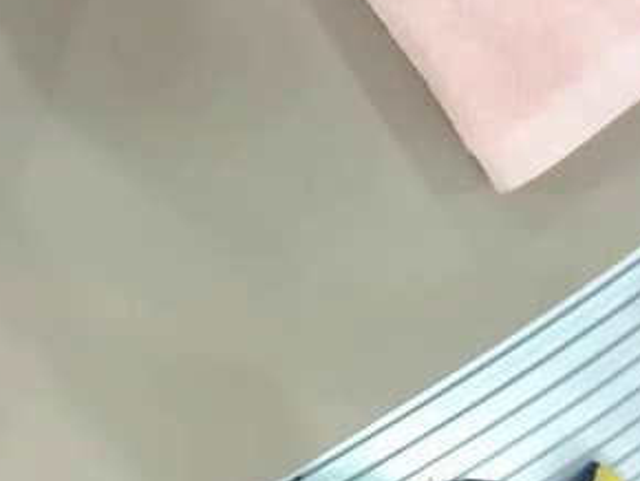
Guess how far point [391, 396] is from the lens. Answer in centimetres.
approximately 65.6 cm

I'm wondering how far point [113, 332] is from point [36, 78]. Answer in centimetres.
approximately 21.9 cm

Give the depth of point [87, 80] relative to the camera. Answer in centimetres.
approximately 61.8 cm

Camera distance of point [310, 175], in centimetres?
approximately 63.6 cm

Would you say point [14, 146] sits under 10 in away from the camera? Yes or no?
no

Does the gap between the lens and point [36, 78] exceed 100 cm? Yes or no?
no

